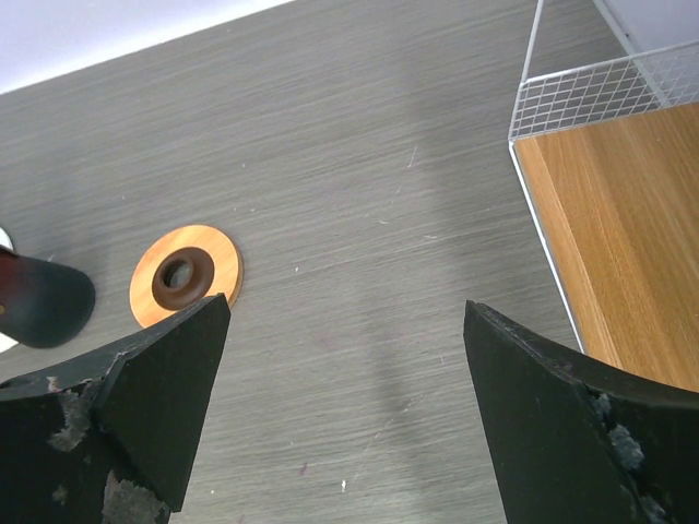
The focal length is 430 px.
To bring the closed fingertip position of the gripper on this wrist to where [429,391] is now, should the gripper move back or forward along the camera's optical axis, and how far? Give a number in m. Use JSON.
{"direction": "forward", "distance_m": 0.195}

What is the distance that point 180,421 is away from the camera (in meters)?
0.112

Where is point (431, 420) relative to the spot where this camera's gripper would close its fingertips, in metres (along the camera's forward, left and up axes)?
(0.186, -0.066, -0.107)

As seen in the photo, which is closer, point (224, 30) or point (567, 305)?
point (567, 305)

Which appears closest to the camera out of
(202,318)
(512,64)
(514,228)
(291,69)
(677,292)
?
(202,318)

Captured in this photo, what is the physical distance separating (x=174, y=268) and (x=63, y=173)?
9.90 inches

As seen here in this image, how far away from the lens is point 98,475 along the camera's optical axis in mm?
76

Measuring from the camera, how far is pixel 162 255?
17.42 inches

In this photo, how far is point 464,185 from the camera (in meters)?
0.415

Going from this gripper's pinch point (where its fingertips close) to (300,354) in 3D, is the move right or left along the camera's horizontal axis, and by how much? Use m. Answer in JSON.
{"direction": "left", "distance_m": 0.042}

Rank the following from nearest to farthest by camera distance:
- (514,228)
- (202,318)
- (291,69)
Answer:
(202,318) → (514,228) → (291,69)

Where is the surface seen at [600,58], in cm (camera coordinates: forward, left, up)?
(44.2, -26.0, 21.3)

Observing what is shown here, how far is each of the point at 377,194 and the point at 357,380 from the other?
0.183 metres

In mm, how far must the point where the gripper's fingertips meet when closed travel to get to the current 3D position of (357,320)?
235

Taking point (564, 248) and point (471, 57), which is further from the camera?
point (471, 57)

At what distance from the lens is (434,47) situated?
0.498m

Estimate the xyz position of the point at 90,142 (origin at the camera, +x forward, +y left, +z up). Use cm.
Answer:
(56.1, 34.6, 15.8)

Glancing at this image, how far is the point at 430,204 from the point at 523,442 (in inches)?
13.07

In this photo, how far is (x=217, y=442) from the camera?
36.4 centimetres

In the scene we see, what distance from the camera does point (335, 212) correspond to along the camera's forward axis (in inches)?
17.06

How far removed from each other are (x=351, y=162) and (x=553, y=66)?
0.238 m

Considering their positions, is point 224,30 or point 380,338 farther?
point 224,30

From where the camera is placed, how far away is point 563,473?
0.080 metres

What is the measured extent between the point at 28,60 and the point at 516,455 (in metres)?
0.820

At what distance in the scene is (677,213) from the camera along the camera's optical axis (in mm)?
348

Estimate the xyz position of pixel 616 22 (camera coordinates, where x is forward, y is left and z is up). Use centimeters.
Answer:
(45.6, -28.6, 25.8)

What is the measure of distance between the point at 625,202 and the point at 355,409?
28.8 cm
